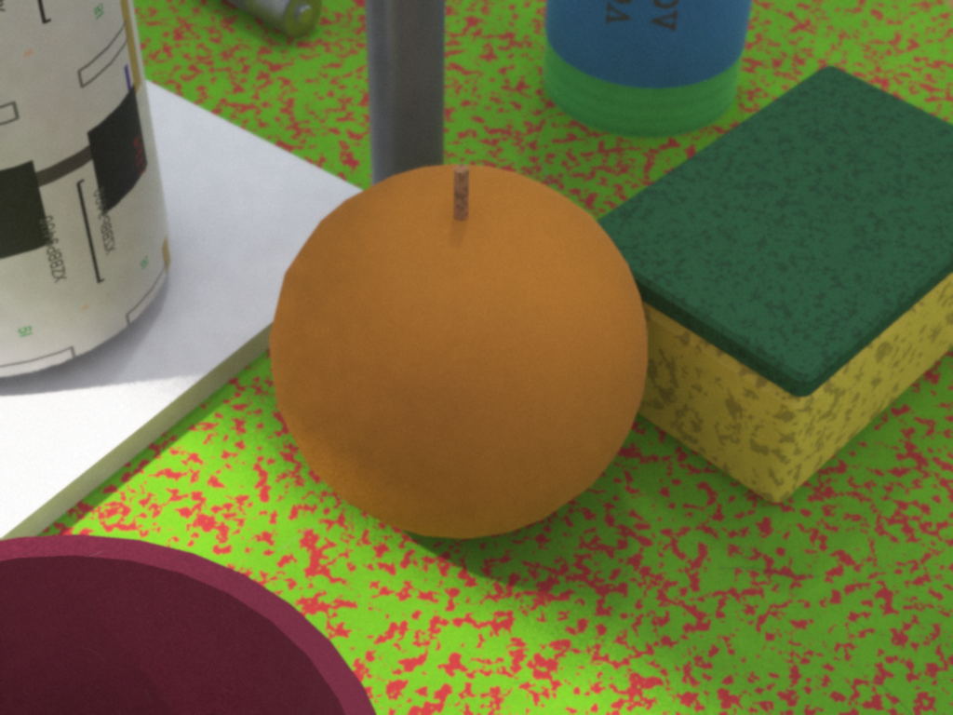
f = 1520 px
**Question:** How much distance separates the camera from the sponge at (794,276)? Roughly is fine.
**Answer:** The sponge at (794,276) sits 0.29 meters from the camera.

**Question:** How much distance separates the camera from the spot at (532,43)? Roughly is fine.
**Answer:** The spot at (532,43) sits 0.41 meters from the camera.

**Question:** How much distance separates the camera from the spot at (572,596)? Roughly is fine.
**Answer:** The spot at (572,596) sits 0.28 meters from the camera.

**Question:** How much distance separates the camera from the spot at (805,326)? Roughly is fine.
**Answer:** The spot at (805,326) sits 0.28 meters from the camera.

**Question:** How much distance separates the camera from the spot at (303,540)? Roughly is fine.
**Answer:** The spot at (303,540) sits 0.29 meters from the camera.

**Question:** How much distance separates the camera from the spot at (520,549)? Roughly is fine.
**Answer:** The spot at (520,549) sits 0.29 meters from the camera.

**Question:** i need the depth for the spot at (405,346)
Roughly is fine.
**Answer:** Measured from the camera, the spot at (405,346) is 0.25 meters away.

